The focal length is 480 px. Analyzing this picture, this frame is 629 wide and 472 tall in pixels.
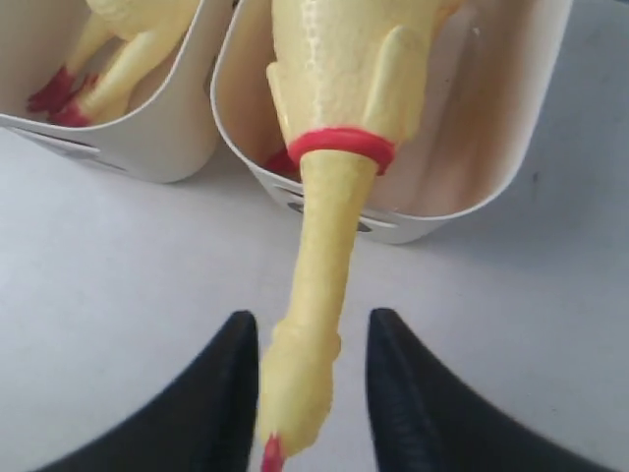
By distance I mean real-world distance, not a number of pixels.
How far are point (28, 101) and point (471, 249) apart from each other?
378mm

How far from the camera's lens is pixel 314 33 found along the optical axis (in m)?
0.230

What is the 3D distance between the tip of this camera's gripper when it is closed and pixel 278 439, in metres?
0.110

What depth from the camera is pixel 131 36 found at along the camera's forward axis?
0.355 m

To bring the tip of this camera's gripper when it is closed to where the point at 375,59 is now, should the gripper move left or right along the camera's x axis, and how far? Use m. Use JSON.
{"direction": "right", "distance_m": 0.030}

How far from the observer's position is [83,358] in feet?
1.282

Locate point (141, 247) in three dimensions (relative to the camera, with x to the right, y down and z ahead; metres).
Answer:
(-0.144, 0.027, 0.408)

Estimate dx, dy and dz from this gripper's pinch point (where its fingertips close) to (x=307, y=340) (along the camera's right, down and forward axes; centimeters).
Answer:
(-0.2, 2.6, 10.3)

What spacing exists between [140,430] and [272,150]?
32.2cm

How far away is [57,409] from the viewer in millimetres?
383

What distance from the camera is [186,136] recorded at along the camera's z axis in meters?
0.339

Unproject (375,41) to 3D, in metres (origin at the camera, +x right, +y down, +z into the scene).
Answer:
(0.029, -0.080, 0.225)

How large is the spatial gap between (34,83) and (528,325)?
1.443ft

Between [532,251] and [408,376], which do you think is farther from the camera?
[532,251]

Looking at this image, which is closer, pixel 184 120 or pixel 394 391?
pixel 394 391

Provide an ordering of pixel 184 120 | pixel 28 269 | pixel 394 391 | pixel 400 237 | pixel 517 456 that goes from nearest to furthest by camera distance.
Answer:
1. pixel 517 456
2. pixel 394 391
3. pixel 184 120
4. pixel 400 237
5. pixel 28 269

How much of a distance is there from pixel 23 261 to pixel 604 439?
1.576ft

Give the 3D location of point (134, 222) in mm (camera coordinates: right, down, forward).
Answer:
(-151, 6, 413)

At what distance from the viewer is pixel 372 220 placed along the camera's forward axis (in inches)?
11.98

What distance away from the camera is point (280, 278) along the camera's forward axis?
399 millimetres

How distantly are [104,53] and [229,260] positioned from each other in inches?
7.71

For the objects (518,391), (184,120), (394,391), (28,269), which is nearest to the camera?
(394,391)

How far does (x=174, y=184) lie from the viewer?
0.419 meters

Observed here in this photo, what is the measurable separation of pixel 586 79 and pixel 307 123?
31.7 cm

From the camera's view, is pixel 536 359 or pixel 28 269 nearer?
pixel 536 359

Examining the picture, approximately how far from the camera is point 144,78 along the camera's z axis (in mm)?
405

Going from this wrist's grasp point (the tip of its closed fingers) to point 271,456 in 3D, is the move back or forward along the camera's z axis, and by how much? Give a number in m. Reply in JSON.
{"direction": "forward", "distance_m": 0.088}
